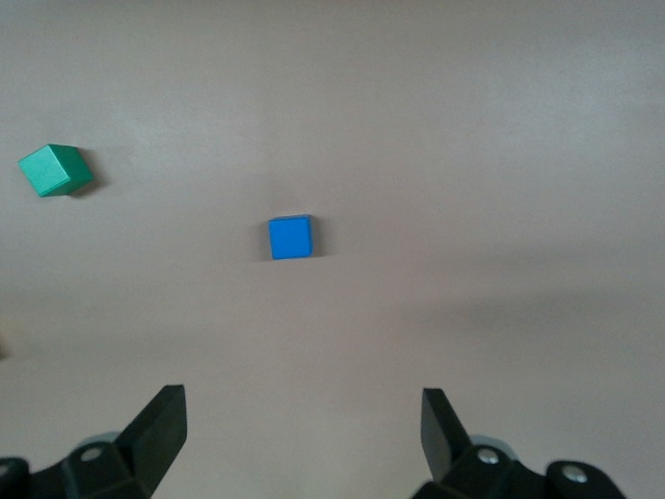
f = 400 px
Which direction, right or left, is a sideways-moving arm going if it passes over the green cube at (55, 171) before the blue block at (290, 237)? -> right
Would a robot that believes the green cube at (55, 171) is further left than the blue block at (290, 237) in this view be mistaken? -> no
